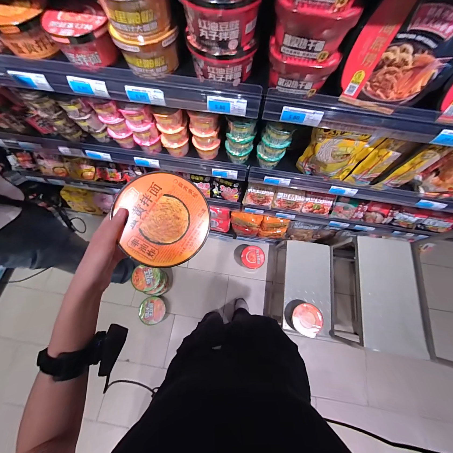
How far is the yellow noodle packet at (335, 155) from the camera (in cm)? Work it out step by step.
Edge pixels: (311, 132), (383, 142)
Real span across the line of sight ≈ 22.9 cm
Span in pixels = sqrt((383 - 311)^2 + (142 - 132)^2) = 73 px
Focal length ≈ 200 px
Distance = focal length * real span / span in pixels = 200 * 22.9 / 73 = 62.7 cm
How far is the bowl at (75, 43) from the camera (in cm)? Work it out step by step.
Edge pixels: (42, 27), (108, 27)
Real span across the line of sight ≈ 15.1 cm
Span in pixels = 108 - 42 = 66 px
Distance = focal length * real span / span in pixels = 200 * 15.1 / 66 = 45.8 cm
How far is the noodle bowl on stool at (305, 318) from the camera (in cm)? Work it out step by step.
Edge pixels: (307, 302), (307, 337)
Real span across the line of sight ≈ 17.1 cm
Span in pixels = 337 - 302 = 35 px
Distance = focal length * real span / span in pixels = 200 * 17.1 / 35 = 97.7 cm
